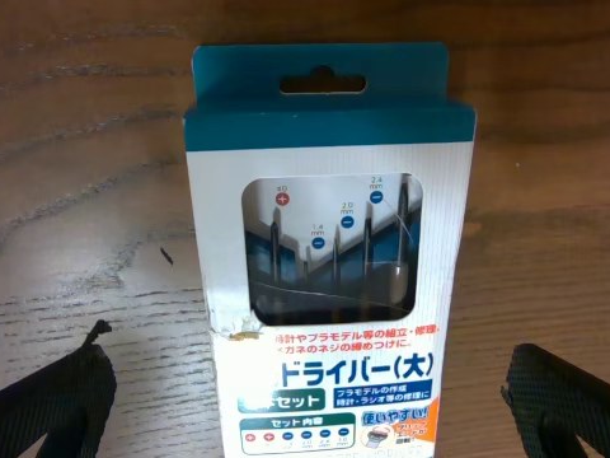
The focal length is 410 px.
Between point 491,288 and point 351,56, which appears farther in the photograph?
point 491,288

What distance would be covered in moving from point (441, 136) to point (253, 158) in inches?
1.99

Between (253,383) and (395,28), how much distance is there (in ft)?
0.383

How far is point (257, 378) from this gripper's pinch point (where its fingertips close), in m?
0.042

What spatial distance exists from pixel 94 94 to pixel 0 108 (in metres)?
0.027

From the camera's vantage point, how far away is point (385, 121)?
108 millimetres

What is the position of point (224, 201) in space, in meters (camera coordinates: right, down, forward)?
(-0.022, -0.007, 0.111)

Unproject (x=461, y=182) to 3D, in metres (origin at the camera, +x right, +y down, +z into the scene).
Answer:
(0.044, -0.013, 0.116)

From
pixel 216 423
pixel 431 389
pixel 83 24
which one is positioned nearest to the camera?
pixel 83 24

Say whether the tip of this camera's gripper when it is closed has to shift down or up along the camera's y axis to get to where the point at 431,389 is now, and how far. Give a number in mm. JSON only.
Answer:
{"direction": "down", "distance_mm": 20}

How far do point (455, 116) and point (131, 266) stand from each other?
109 mm

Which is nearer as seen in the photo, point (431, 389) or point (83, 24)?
point (83, 24)

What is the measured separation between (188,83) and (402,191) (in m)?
0.068

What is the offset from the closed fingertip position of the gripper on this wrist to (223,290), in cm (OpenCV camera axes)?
(-2.4, -1.6, 2.6)

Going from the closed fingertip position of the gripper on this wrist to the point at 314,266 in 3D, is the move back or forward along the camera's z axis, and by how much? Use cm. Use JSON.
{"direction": "forward", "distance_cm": 2.7}

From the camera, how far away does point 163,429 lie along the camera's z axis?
0.161 metres

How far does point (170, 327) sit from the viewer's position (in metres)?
0.145

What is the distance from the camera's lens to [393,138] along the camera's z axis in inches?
4.30

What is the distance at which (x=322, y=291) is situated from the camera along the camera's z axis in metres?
0.124

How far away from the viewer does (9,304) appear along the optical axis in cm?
13.6

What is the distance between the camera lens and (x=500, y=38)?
0.122 metres

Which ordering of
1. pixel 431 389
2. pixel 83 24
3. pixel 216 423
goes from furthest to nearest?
1. pixel 216 423
2. pixel 431 389
3. pixel 83 24

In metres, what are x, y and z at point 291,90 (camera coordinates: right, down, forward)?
(-0.004, -0.040, 0.120)

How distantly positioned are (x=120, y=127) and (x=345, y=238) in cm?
7.3

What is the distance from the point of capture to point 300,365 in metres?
0.131

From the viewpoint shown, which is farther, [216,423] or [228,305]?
[216,423]

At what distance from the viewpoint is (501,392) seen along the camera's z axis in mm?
171
